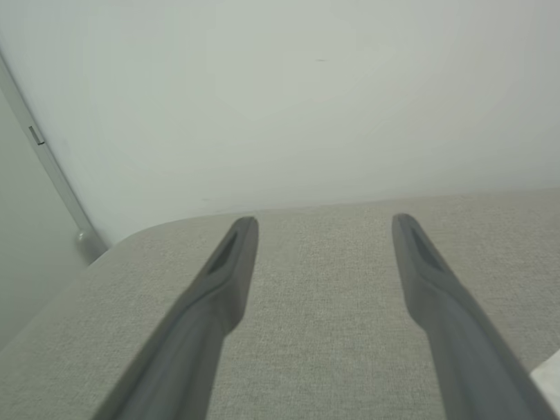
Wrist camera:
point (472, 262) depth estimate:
27.3 cm
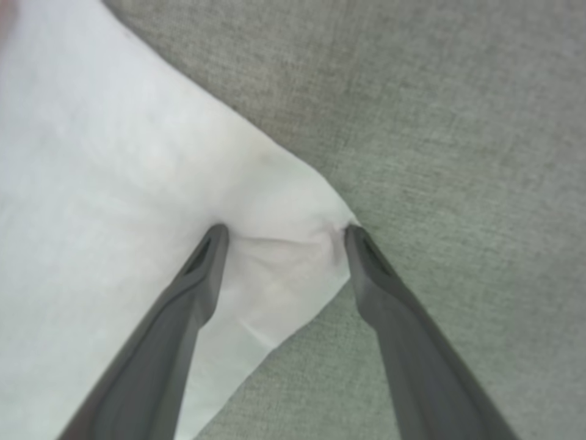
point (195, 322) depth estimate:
7.9 cm
